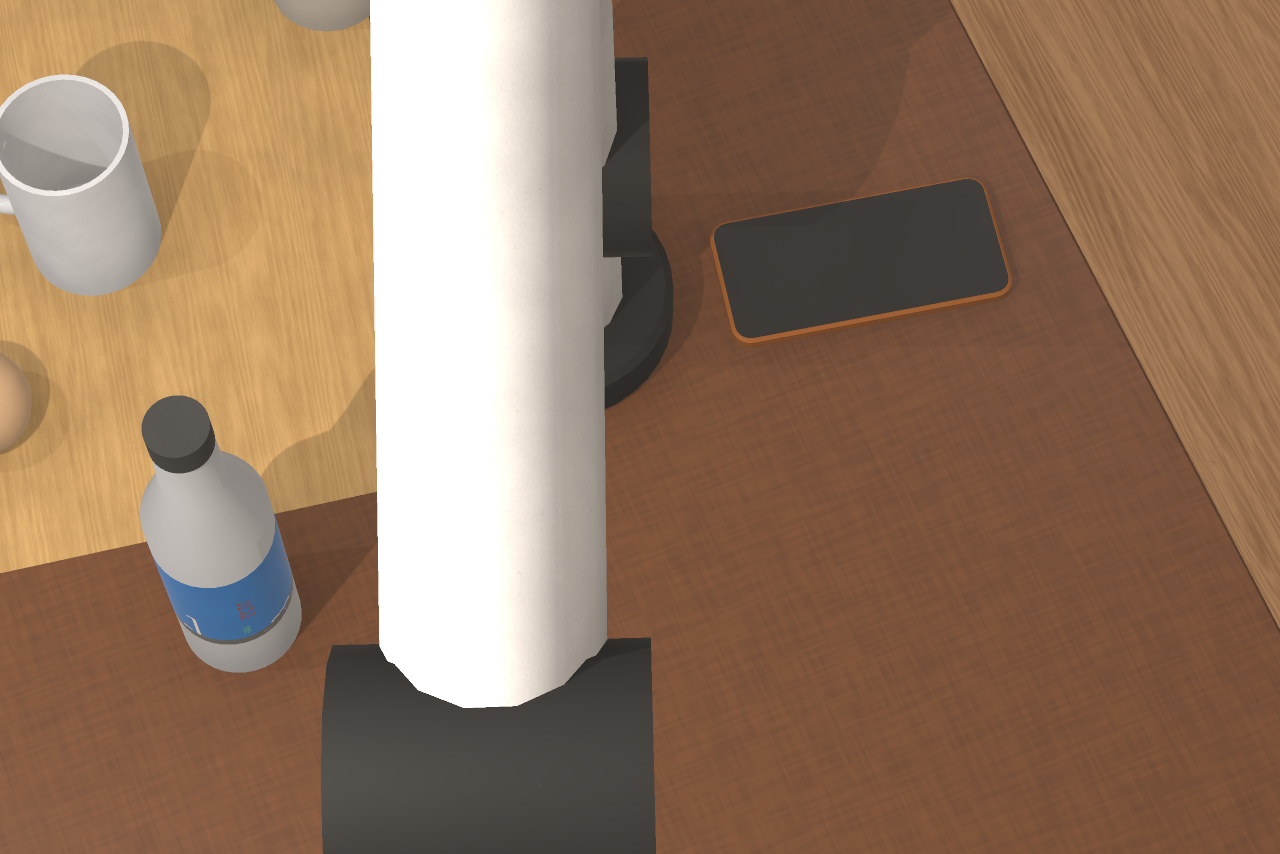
distance camera to the point at column 383, row 264 = 0.99 m
farther object (the phone at column 860, row 261 | the bottle at column 216, row 542) = the phone
camera depth of the point at column 477, row 218 = 0.97 m
